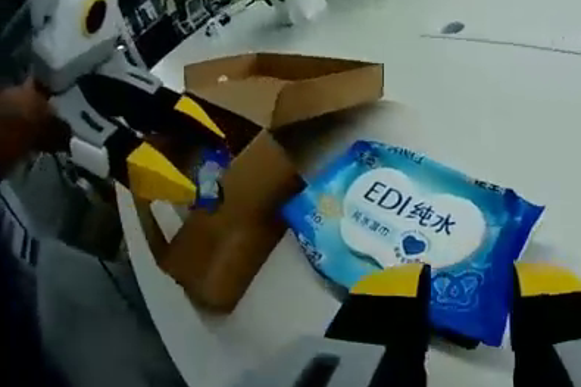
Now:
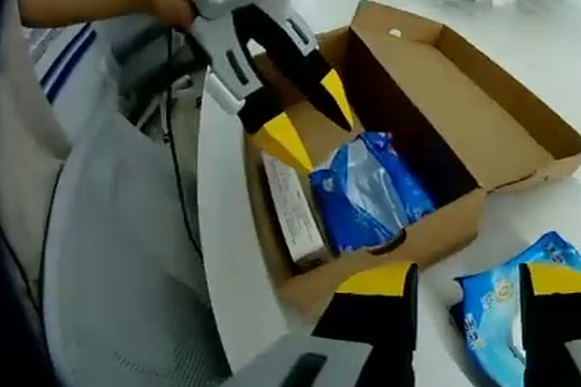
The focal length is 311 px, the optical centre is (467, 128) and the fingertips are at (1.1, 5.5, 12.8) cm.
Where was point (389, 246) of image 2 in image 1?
[215, 206]
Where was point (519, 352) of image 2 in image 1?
[362, 253]
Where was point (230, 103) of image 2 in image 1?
[95, 156]
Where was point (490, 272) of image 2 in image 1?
[305, 193]
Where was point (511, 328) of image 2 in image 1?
[341, 235]
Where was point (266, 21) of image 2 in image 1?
[111, 82]
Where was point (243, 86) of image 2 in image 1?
[99, 133]
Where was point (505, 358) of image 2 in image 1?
[348, 264]
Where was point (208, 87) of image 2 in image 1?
[74, 152]
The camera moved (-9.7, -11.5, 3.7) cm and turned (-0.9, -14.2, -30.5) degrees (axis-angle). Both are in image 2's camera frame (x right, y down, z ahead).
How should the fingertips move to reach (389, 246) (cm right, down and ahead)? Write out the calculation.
Match in image 1: (215, 206)
Lens distortion: too large to triangulate
Depth by eye ≈ 18.4 cm
Right of the camera ≈ -5.0 cm
Down from the camera ≈ 7.6 cm
Offset = (right, down, depth) - fingertips = (-5.0, 7.6, 18.4) - (1.1, 5.5, 12.8) = (-6.1, 2.1, 5.6) cm
Is that point where the fingertips would close? no
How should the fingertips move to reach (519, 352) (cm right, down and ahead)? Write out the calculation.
Match in image 1: (362, 253)
Lens distortion: too large to triangulate
Depth by eye ≈ 17.3 cm
Right of the camera ≈ 3.6 cm
Down from the camera ≈ 15.6 cm
Offset = (right, down, depth) - fingertips = (3.6, 15.6, 17.3) - (1.1, 5.5, 12.8) = (2.5, 10.1, 4.5) cm
Is that point where the fingertips would close? no
